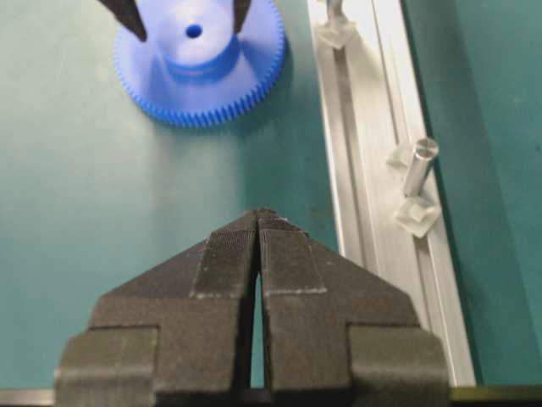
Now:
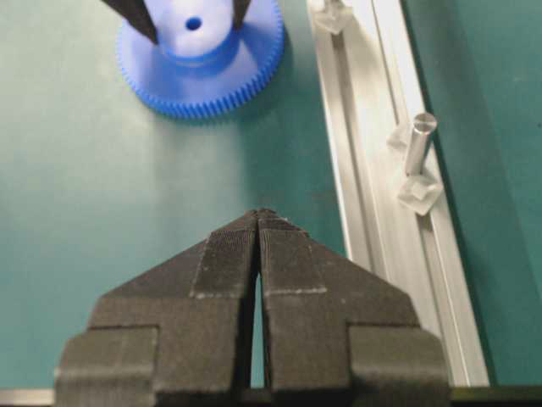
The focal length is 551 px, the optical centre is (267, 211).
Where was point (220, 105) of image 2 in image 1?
[219, 115]
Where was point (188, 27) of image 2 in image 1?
[188, 34]
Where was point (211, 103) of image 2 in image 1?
[209, 112]
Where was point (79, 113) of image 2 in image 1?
[74, 117]
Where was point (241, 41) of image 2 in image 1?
[241, 51]
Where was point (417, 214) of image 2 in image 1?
[414, 236]
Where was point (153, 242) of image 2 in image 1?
[147, 253]
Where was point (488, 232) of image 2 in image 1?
[483, 255]
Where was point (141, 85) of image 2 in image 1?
[139, 91]
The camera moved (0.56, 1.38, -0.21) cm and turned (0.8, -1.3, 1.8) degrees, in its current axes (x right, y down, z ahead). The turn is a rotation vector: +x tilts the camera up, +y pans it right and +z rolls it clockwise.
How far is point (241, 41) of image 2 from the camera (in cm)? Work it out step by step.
Match in image 1: (241, 51)
Lens distortion: small
Without the rotation = (241, 51) rotated by (-0.8, 1.3, -1.8) degrees = (249, 60)
Parallax in y = 60 - 41 = 19 px
Pixels from centre = 60 - 211 = -151 px
Depth = (focal length * move down - pixels from centre * move ahead) / parallax = (551 * 1.38 - (-151) * (-0.21)) / 19 = (760.38 - 31.71) / 19 = 728.67 / 19 = 38.4 cm
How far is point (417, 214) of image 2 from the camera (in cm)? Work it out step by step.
Match in image 1: (414, 236)
Lens distortion: small
Without the rotation = (414, 236) rotated by (-0.8, 1.3, -1.8) degrees = (428, 239)
Parallax in y = 239 - 214 = 25 px
Pixels from centre = 239 - 211 = 28 px
Depth = (focal length * move down - pixels from centre * move ahead) / parallax = (551 * 1.38 - 28 * (-0.21)) / 25 = (760.38 - (-5.88)) / 25 = 766.26 / 25 = 30.7 cm
